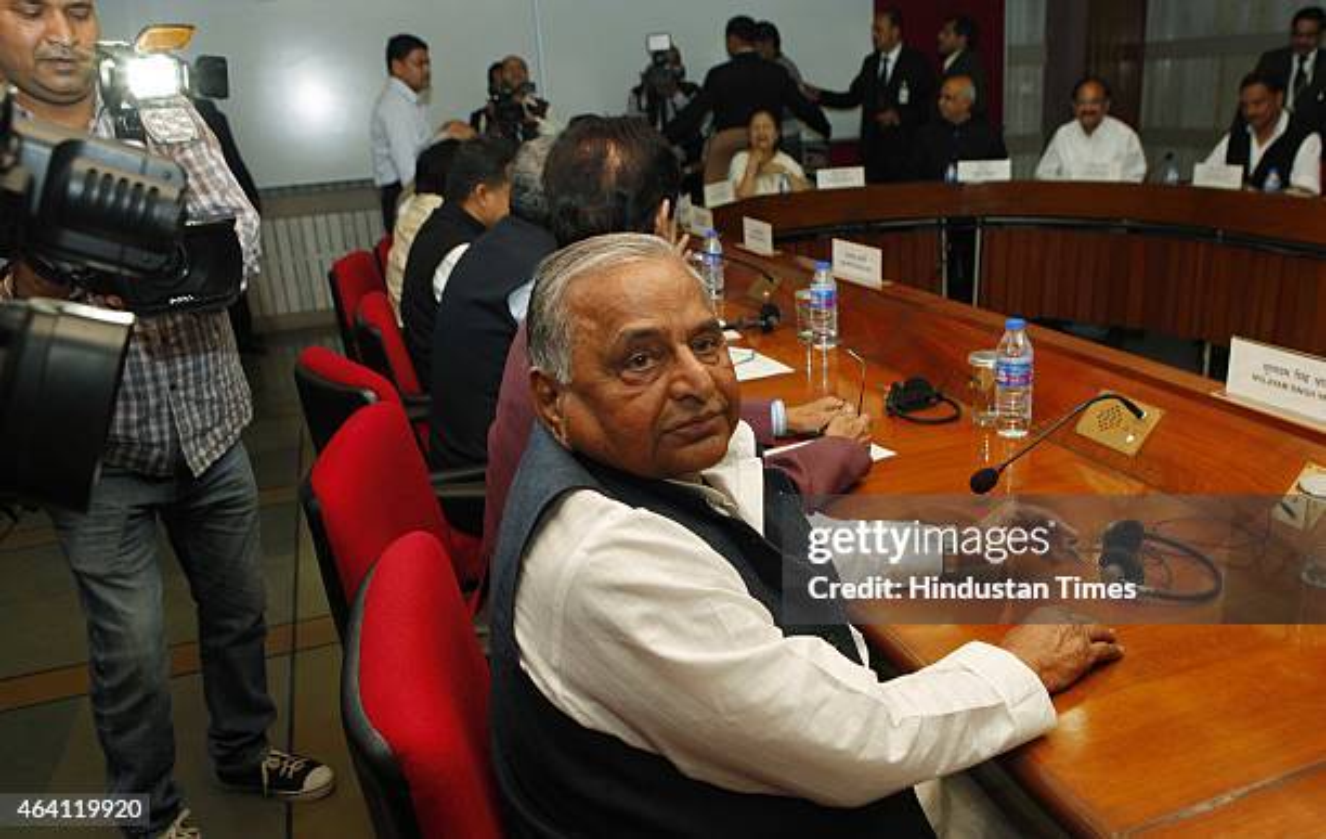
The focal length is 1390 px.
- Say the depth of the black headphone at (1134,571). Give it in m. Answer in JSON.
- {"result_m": 1.96}
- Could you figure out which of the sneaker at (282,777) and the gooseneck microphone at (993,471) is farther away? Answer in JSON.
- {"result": "sneaker"}
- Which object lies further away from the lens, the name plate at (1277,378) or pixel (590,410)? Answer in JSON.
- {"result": "name plate at (1277,378)"}
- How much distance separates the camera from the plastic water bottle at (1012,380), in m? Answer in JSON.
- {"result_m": 2.55}
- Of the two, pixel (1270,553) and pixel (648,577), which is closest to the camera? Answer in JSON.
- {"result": "pixel (648,577)"}
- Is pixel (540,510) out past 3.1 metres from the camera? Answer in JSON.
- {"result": false}
